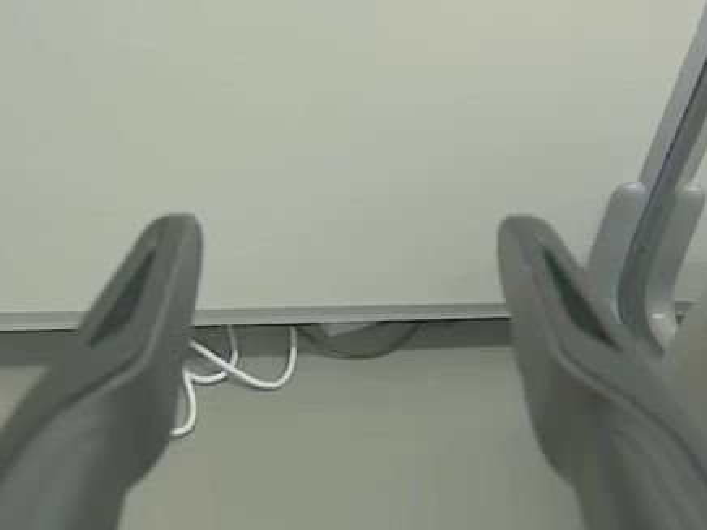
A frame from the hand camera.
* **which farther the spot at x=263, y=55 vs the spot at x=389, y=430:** the spot at x=389, y=430
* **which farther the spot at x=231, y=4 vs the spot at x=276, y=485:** the spot at x=276, y=485
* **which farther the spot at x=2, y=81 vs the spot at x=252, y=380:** the spot at x=252, y=380
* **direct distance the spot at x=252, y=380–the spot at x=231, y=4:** 38.8 cm
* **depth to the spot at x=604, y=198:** 84.2 cm
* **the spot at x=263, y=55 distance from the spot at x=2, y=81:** 20.7 cm
